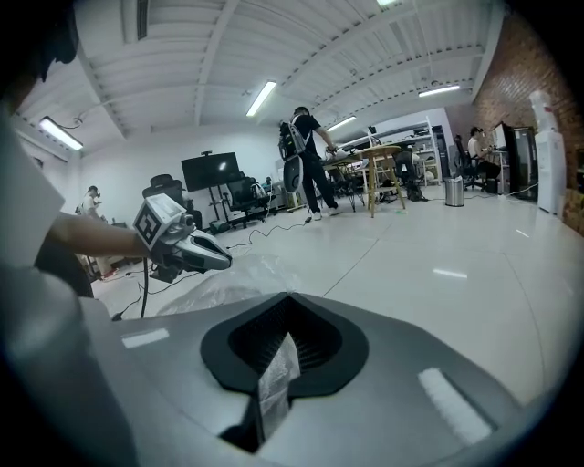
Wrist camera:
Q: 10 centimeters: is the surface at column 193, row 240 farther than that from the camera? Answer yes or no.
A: yes
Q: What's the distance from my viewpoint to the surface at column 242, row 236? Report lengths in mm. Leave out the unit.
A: 1896
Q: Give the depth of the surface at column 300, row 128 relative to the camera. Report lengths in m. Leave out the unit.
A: 1.443
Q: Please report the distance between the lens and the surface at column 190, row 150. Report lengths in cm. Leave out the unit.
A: 263.4
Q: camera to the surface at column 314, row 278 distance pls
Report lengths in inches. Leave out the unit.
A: 25.6
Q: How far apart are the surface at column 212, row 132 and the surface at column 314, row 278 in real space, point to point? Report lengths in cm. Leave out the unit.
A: 417.7
